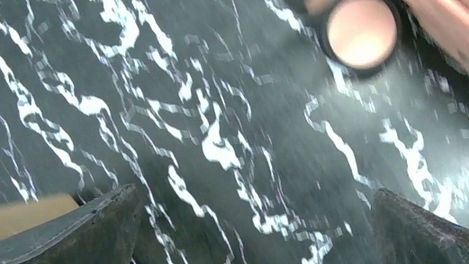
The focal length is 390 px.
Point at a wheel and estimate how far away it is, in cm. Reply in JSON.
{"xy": [358, 29], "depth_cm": 28.4}
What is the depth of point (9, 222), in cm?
29.7
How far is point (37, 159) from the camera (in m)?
0.403
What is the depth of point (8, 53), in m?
0.401
